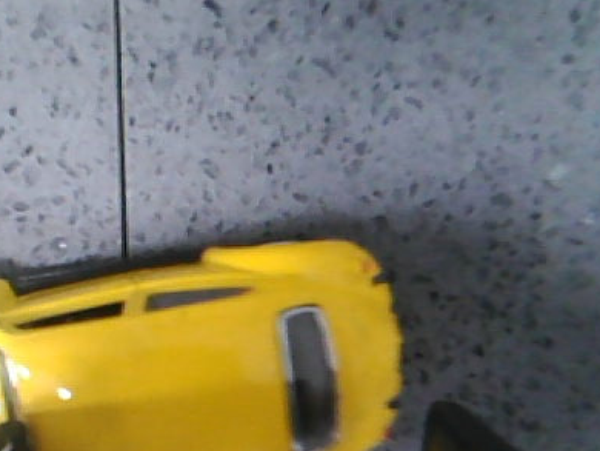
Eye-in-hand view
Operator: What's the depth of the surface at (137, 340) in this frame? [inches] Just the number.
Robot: 4.5
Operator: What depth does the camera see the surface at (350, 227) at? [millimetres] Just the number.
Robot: 157
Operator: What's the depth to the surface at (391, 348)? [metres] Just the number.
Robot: 0.128
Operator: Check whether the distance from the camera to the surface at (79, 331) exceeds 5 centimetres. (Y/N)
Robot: Y
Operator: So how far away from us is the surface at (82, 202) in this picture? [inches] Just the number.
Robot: 5.9
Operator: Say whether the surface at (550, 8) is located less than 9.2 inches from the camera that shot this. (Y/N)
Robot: Y
